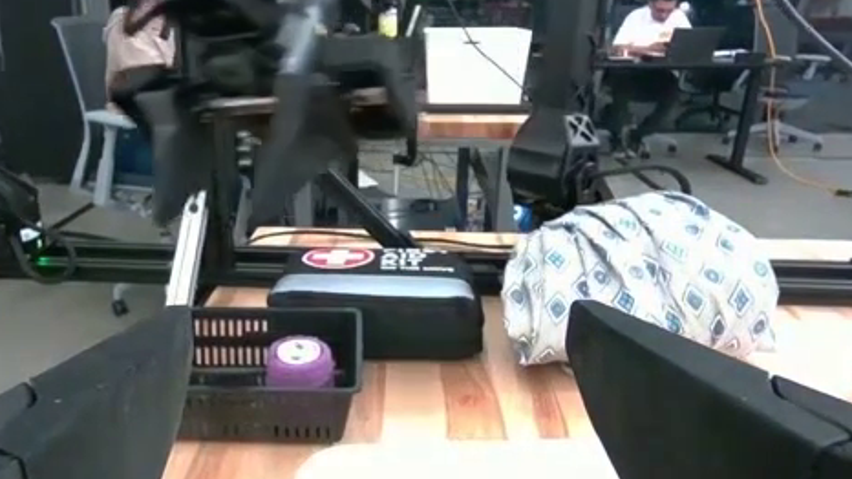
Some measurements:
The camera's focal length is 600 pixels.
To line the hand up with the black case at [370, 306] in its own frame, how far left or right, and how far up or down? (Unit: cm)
right: 1.4cm / down: 16.6cm
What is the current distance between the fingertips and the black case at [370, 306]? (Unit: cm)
about 37.5cm
